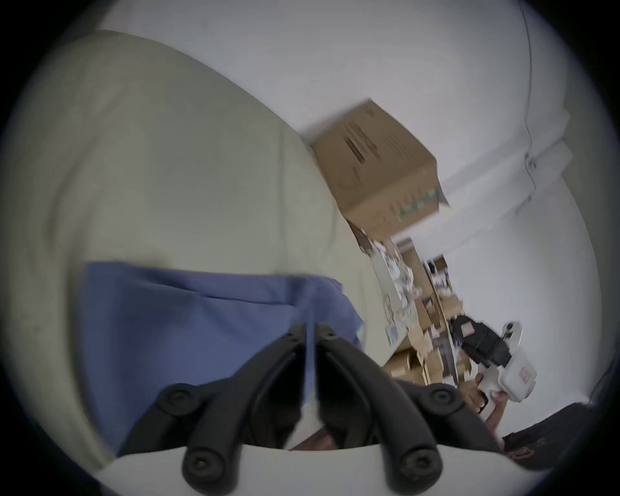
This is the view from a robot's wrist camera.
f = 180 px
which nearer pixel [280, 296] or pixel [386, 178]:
Pixel [280, 296]
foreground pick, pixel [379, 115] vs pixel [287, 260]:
Pixel [287, 260]
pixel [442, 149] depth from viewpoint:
130.9 cm
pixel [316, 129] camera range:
98.5 cm
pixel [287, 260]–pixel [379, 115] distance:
99.3 cm
